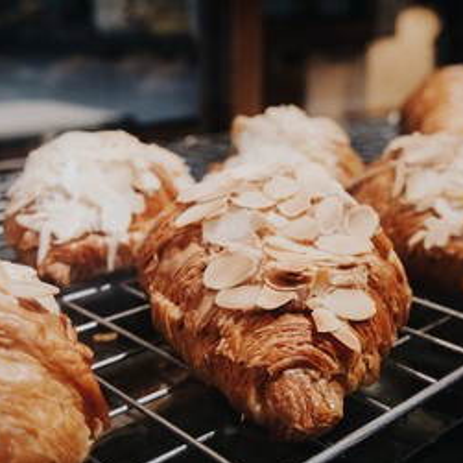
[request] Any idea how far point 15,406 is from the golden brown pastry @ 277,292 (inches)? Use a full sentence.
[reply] The straight-line distance between point 15,406 and the golden brown pastry @ 277,292 is 3.1 in.
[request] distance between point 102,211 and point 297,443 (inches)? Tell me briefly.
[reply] As the crow flies, point 102,211 to point 297,443 is 5.0 in.
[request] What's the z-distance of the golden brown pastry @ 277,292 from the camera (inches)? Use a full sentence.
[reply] The picture puts the golden brown pastry @ 277,292 at a depth of 11.9 in.
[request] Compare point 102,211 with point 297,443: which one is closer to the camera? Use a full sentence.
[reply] Between point 102,211 and point 297,443, the one that comes first in depth is point 297,443.
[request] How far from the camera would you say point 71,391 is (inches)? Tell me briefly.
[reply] The distance between the lens and point 71,391 is 11.0 in.
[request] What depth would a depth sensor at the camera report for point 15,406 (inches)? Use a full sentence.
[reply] Relative to the camera, point 15,406 sits at a depth of 10.3 in.
